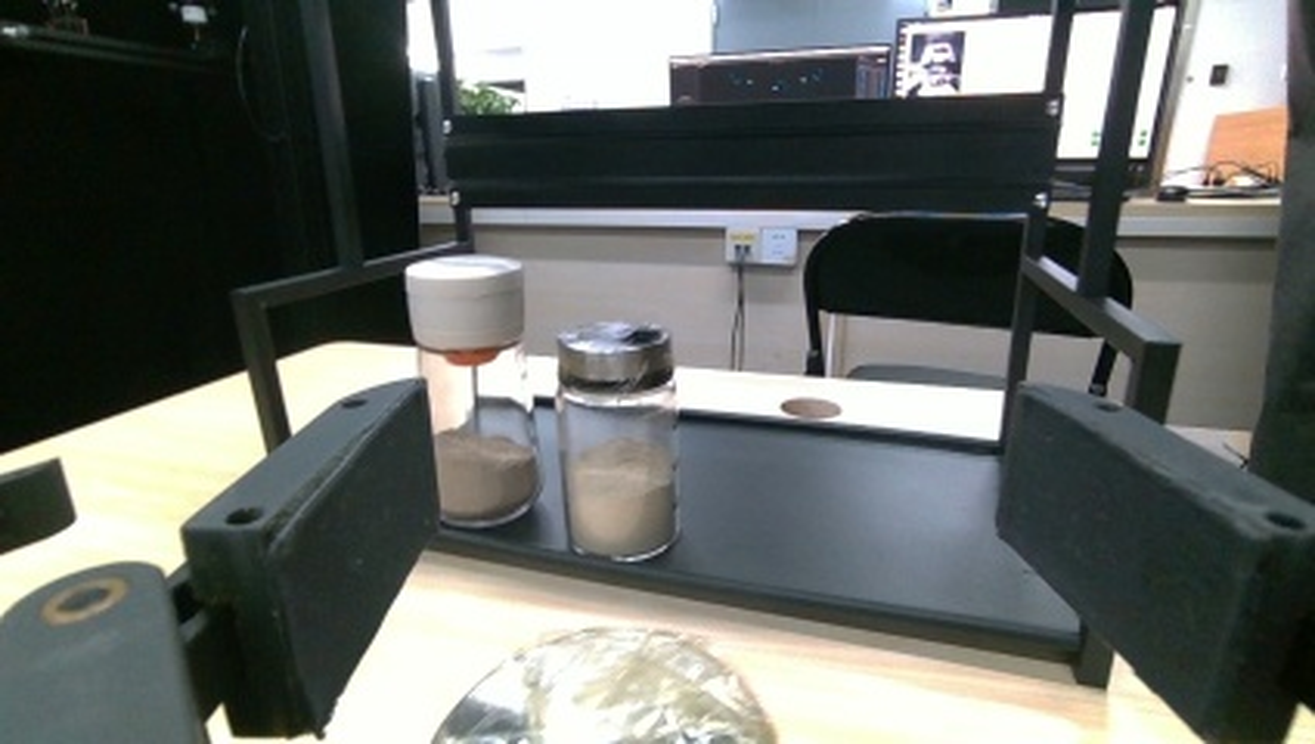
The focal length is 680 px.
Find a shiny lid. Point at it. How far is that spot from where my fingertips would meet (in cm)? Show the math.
Where the fingertips would meet: at (709, 412), depth ≈ 11.2 cm
Shiny lid: at (615, 354), depth ≈ 30.7 cm
Forward = object depth − fingertip depth = 30.7 − 11.2 = 19.5 cm
Right of the fingertips ≈ -2.7 cm
Down from the fingertips ≈ -1.5 cm
Straight-line distance = √(forward² + right² + down²) = √(19.5² + (-2.7)² + (-1.5)²) = 19.7 cm
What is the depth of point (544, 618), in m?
0.34
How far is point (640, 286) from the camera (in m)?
1.84
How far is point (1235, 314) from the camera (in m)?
1.48
